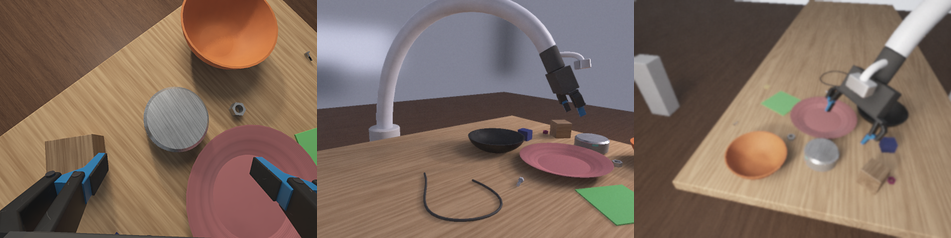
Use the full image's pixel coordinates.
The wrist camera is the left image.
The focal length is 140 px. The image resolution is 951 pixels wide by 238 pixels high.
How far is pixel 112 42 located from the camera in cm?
90.9

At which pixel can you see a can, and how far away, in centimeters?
(175, 119), 17.9 centimeters

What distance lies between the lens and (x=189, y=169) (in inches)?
8.06

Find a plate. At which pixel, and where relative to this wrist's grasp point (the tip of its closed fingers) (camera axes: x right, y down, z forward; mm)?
(235, 192), offset (92, 68, 91)

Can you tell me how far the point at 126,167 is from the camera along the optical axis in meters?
0.197

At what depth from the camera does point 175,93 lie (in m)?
0.185

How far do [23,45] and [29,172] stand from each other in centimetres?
105.0

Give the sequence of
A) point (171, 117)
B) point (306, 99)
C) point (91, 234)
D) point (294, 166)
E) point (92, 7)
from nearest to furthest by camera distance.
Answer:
point (91, 234) → point (171, 117) → point (294, 166) → point (306, 99) → point (92, 7)

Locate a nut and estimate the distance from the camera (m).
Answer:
(239, 107), 0.223 m

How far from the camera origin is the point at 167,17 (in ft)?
0.796

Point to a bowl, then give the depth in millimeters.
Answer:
(229, 31), 245 millimeters

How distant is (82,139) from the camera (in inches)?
6.03

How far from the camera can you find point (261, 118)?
228 mm

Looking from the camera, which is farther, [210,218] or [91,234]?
[210,218]

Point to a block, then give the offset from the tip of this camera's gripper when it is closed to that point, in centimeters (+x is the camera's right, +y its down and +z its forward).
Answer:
[72,152], offset (-10.5, 0.1, 4.0)

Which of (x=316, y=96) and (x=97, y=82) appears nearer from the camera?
(x=97, y=82)

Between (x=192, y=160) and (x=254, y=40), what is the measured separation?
21.2 centimetres

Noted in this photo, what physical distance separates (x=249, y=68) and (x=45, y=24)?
46.45 inches

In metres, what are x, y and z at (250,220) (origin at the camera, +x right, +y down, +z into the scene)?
(0.126, 0.139, 0.197)

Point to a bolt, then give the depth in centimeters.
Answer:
(308,55), 25.1 centimeters

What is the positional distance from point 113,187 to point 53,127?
116 mm

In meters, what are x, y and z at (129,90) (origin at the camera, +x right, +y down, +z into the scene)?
(-0.043, -0.043, 0.216)

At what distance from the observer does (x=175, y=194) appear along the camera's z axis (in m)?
0.197
